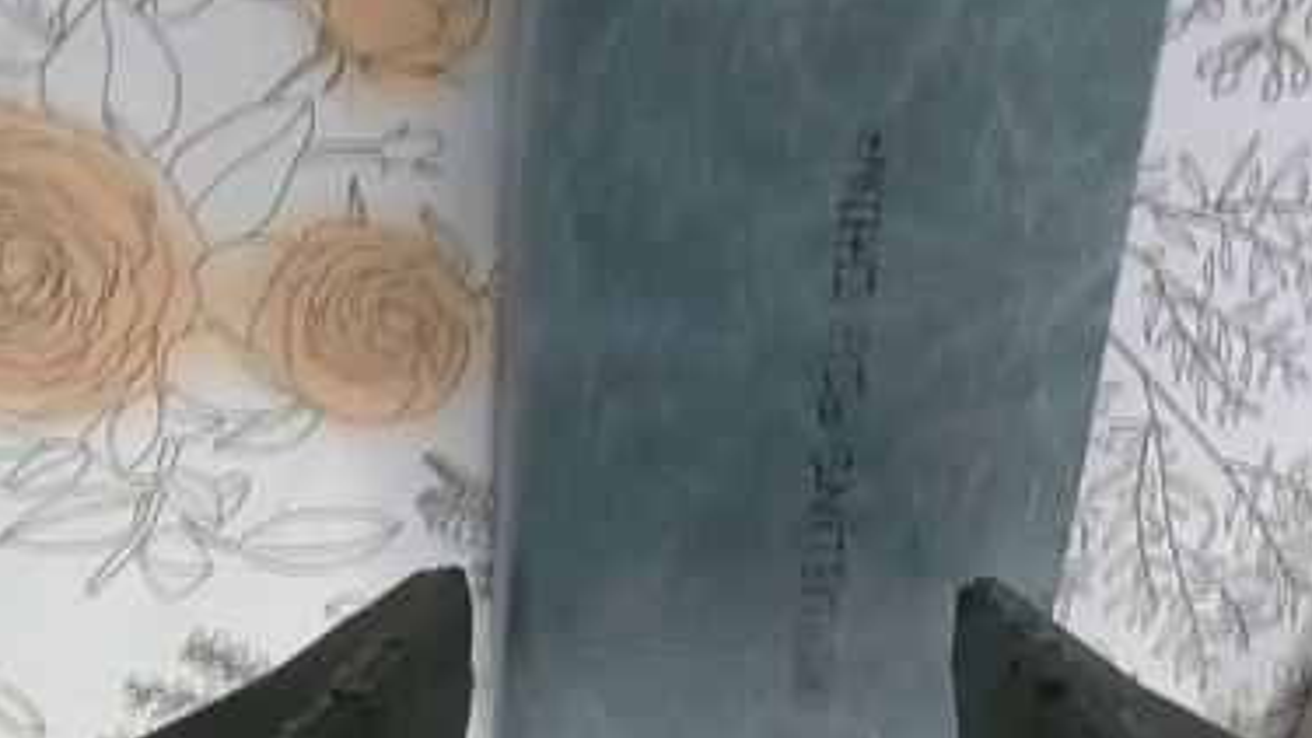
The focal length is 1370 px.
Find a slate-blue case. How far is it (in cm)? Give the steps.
Pixel: (823, 201)
Edge pixels: (503, 270), (1115, 289)
Apparent size = √((1115 - 503)² + (289 - 270)²) = 612 px
True size ≈ 6.7 cm
Depth = focal length · true size / apparent size = 1370 · 6.7 / 612 = 15.0 cm
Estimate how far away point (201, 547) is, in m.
0.179
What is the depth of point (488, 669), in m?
0.187
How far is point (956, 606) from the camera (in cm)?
14.7
